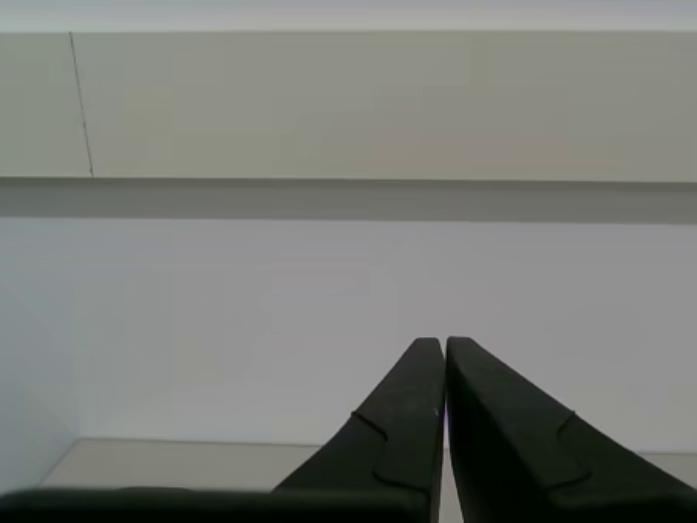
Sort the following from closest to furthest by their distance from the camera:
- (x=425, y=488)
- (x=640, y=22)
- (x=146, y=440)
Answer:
(x=425, y=488)
(x=640, y=22)
(x=146, y=440)

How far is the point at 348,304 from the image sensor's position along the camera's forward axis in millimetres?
543

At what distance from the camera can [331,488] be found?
5.6 centimetres

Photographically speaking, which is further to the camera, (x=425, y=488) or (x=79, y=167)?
(x=79, y=167)

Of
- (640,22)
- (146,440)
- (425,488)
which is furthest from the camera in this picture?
(146,440)

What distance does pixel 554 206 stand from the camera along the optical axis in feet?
1.646

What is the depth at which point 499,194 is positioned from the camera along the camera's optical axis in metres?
0.502

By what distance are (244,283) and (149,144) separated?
14.4 cm

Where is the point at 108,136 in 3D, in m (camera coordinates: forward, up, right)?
(0.468, 0.094, -0.180)

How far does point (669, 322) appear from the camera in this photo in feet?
1.733

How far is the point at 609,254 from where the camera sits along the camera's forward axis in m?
0.510

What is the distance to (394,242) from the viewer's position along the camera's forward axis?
52.1 cm

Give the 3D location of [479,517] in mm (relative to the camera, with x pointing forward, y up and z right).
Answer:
(80, -34, 17)

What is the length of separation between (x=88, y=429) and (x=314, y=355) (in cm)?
24.6

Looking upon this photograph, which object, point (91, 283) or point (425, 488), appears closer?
point (425, 488)

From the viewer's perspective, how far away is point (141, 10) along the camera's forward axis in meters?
0.452

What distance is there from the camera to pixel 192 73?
0.446 metres

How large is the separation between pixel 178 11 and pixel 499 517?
0.458 m

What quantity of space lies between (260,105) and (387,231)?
0.485 feet

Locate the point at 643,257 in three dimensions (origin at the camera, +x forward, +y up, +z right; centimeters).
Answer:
(50.9, 0.3, 25.5)

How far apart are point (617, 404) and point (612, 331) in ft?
0.256

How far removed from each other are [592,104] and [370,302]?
0.244 m
